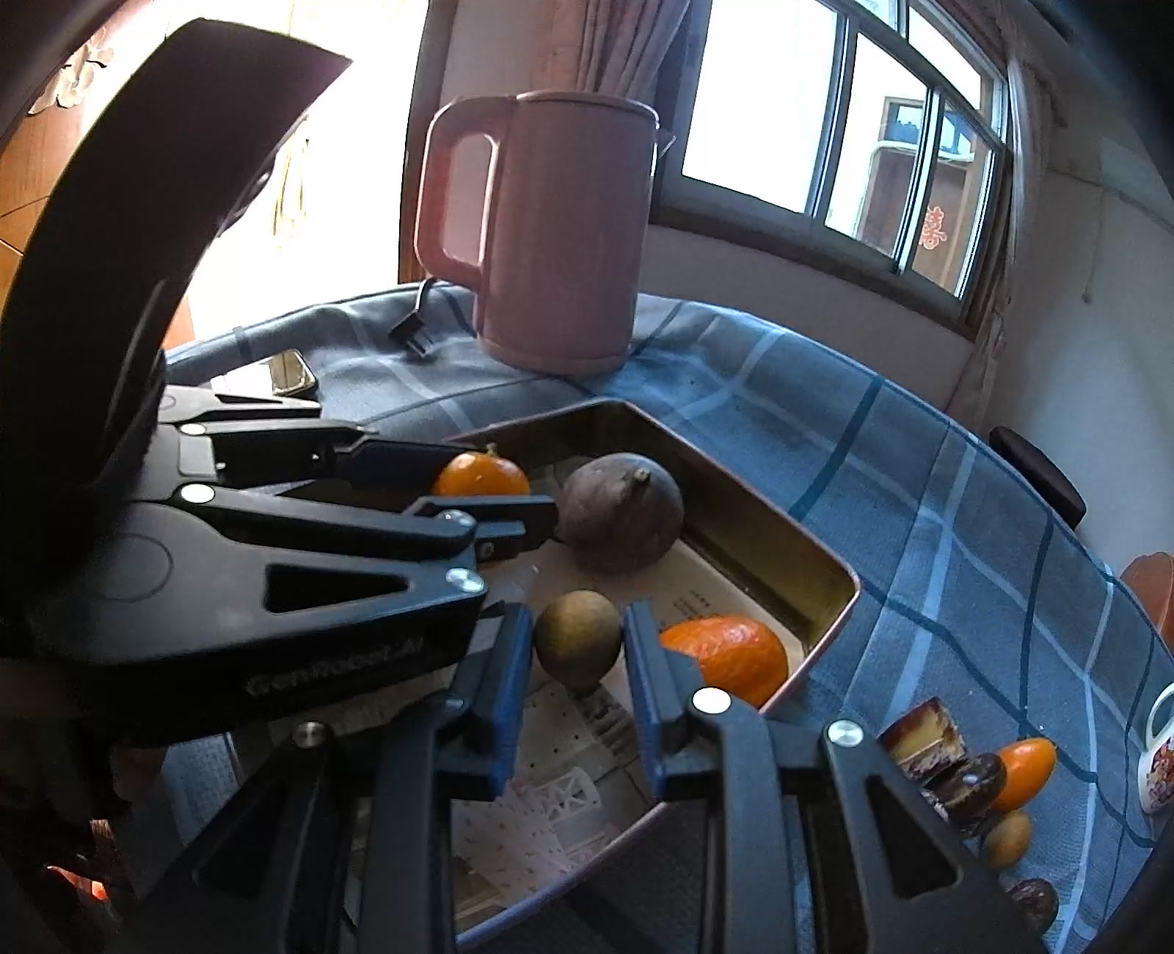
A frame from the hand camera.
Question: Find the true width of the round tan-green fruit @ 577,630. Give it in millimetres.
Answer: Approximately 23 millimetres.

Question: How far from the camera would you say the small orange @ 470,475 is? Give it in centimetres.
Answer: It's about 14.0 centimetres away.

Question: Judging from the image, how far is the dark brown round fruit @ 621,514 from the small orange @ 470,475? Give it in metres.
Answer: Just about 0.058 metres.

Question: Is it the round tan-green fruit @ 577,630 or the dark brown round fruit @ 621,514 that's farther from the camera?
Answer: It's the dark brown round fruit.

